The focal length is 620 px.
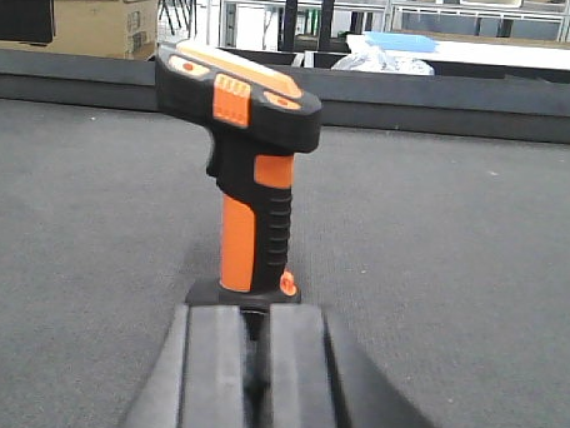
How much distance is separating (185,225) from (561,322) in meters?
0.32

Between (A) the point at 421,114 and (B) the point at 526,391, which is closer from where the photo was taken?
(B) the point at 526,391

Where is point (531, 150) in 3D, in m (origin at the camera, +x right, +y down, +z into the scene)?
(0.349, -0.090, 0.897)

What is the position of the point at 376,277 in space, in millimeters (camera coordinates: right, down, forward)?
(75, 52, 514)

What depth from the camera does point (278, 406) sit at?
0.285 feet

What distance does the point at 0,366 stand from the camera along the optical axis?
1.227 ft

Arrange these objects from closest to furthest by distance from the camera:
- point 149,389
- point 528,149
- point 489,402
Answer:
point 149,389 < point 489,402 < point 528,149

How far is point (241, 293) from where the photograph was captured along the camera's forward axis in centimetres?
41.3

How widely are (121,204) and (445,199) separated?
34.8cm

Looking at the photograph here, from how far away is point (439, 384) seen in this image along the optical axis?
392 mm

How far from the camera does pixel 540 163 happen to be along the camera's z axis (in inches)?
33.06

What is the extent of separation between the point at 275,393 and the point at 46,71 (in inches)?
37.80

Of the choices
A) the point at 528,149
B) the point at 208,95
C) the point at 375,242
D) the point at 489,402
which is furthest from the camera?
the point at 528,149

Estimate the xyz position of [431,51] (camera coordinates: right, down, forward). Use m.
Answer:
(0.520, -0.575, 2.206)

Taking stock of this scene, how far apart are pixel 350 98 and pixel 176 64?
0.62 m

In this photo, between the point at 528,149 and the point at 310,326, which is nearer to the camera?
the point at 310,326

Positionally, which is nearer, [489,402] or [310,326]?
[310,326]

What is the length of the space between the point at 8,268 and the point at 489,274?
39.2cm

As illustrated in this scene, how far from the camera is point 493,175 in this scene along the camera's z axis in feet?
2.56

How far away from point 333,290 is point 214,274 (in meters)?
0.10

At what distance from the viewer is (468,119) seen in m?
0.95

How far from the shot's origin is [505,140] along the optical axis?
3.082 ft

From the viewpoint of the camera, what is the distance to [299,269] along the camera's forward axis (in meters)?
0.52
